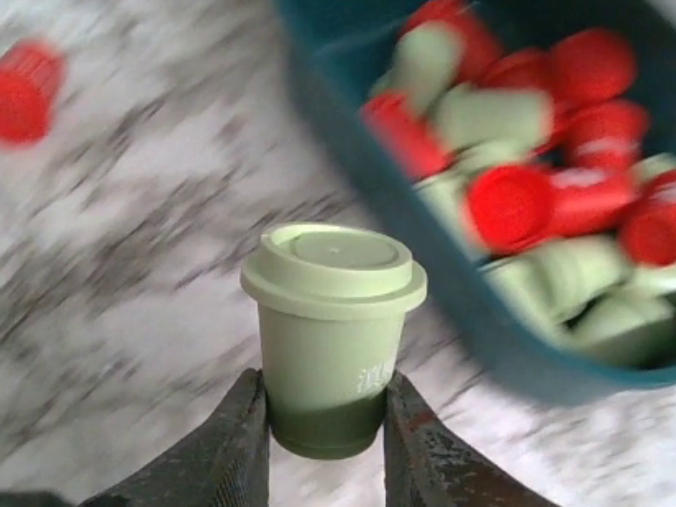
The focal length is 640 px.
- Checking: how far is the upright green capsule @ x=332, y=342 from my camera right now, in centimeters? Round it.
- roughly 12 centimeters
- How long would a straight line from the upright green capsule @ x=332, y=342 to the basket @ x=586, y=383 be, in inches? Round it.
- roughly 5 inches
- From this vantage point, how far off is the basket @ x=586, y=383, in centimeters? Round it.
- roughly 21 centimeters
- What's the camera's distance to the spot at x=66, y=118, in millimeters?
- roughly 309 millimeters
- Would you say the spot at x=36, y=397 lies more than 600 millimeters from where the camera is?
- no
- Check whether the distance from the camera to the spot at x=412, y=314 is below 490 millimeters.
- yes
